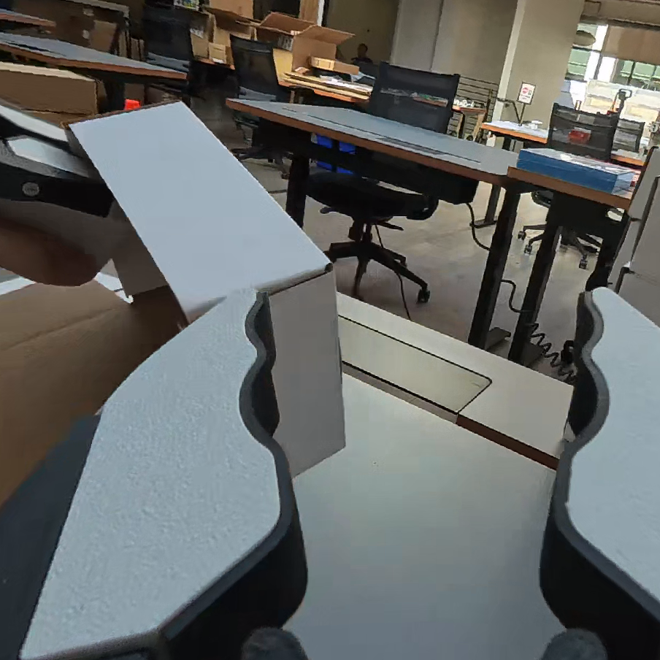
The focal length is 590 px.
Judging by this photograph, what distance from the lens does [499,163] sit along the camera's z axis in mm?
2008

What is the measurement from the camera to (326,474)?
0.45m

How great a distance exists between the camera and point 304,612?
339 millimetres

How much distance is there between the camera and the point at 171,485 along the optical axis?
0.08 metres

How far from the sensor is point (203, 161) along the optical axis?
0.832 ft

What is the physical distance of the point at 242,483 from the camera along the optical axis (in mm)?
81

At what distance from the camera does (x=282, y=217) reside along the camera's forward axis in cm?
22.0
